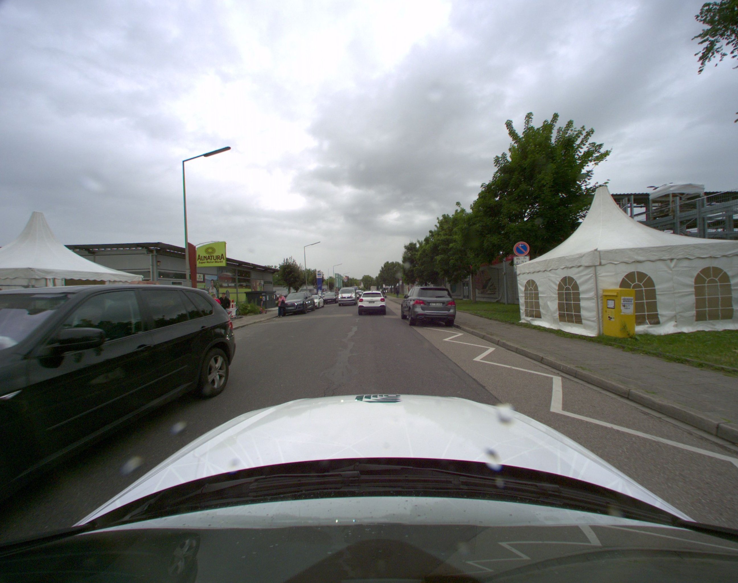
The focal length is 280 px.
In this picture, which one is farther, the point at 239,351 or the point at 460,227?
the point at 460,227

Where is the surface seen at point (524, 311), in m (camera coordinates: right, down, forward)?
(5.98, 0.87, 11.01)

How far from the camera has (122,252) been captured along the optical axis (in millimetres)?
18358

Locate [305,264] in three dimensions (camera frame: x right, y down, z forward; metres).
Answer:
(-9.99, -3.72, 40.45)

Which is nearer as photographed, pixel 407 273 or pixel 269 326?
pixel 269 326

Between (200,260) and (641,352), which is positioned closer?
(641,352)

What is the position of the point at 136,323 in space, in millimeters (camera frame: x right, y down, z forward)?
(-2321, 321, 2692)

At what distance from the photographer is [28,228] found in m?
12.5

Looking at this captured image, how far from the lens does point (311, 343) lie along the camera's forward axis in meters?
8.18

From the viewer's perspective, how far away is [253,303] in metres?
24.0

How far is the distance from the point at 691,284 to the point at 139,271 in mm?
26561

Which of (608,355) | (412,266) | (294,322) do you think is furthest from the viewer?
(412,266)

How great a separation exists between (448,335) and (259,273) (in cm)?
3220

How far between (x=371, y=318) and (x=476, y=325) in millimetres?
5834

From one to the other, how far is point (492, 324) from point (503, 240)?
510 cm

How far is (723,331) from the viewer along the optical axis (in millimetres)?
6996

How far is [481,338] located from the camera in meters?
9.19

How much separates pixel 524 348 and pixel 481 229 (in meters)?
9.55

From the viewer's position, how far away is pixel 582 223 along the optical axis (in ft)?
30.8

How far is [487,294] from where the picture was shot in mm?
26214

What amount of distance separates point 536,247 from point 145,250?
2417 cm

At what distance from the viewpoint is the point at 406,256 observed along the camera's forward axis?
4178 cm

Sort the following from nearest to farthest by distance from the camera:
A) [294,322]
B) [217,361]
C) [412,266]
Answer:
[217,361]
[294,322]
[412,266]
